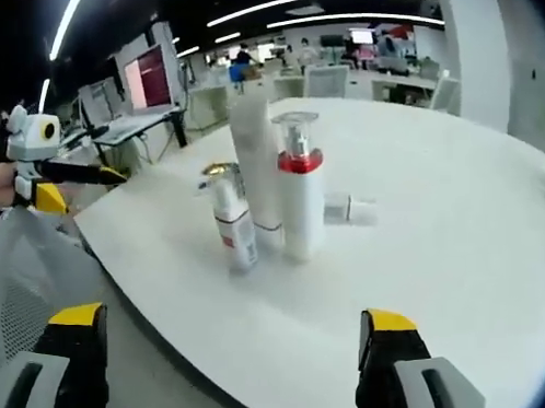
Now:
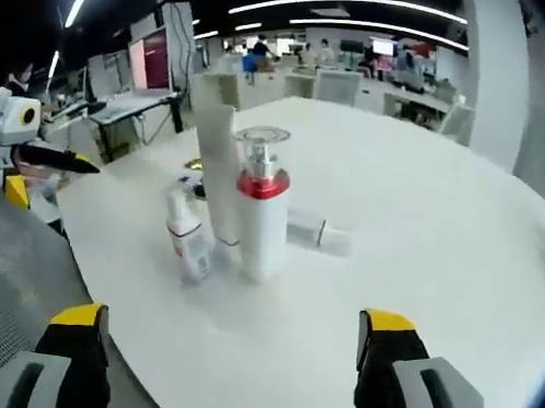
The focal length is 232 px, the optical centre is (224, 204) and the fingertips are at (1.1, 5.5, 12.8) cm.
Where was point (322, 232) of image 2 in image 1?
[350, 207]
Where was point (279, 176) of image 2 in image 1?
[314, 154]
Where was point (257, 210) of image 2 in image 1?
[300, 186]
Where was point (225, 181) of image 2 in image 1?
[263, 167]
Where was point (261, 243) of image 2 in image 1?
[305, 219]
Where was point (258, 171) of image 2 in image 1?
[296, 149]
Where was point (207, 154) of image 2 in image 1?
[242, 145]
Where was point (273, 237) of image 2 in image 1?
[314, 213]
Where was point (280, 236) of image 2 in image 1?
[319, 212]
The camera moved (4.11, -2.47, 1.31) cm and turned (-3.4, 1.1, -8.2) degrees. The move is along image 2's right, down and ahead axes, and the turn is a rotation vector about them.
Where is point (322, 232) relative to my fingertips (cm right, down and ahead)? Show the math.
Same point in image 1: (350, 207)
Lens distortion: too large to triangulate
Depth ≈ 27.2 cm
Right of the camera ≈ 12.4 cm
Down from the camera ≈ 3.5 cm
Offset = (right, down, depth) − fingertips = (12.4, 3.5, 27.2) − (1.1, 5.5, 12.8) = (11.3, -2.0, 14.4) cm
Between the fingers? no
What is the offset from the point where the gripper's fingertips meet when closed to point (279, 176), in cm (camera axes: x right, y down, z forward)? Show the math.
Same point in image 1: (314, 154)
Lens distortion: too large to triangulate
Depth ≈ 18.5 cm
Right of the camera = (x − centre x) × depth / focal length = (279 − 224) × 18.5 / 232 = 4.4 cm
Down from the camera = (y − centre y) × depth / focal length = (176 − 204) × 18.5 / 232 = -2.2 cm
Offset = (right, down, depth) − fingertips = (4.4, -2.2, 18.5) − (1.1, 5.5, 12.8) = (3.3, -7.7, 5.7) cm
Between the fingers? no
